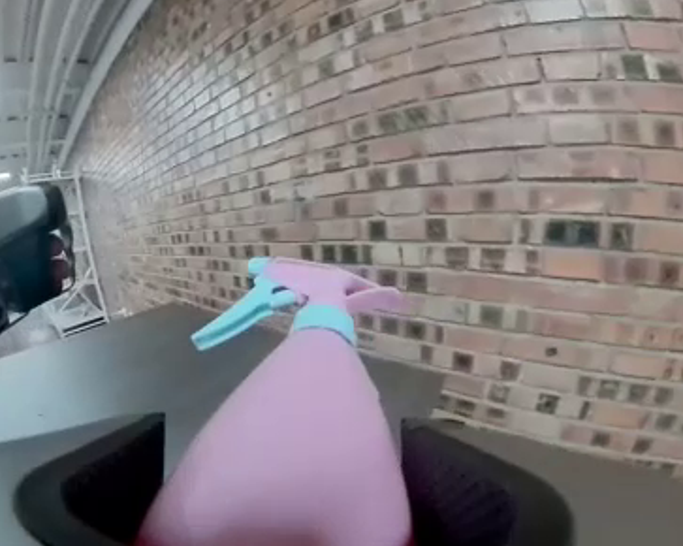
the bottle at (281,503) distance to camera:
2 inches.
the spot at (429,57) distance to camera:
21 inches.
farther from lens, the spot at (326,439) or the spot at (437,115):
The spot at (437,115).
the spot at (125,208) compared to the spot at (328,204), nearer:
The spot at (328,204).
the spot at (437,115)–the bottle at (281,503) distance:
26 inches.
camera depth of the spot at (429,240):
25 inches.
the spot at (279,164) camera range:
31 inches.
straight-line distance the spot at (125,208) to the spot at (279,164):
60 inches.
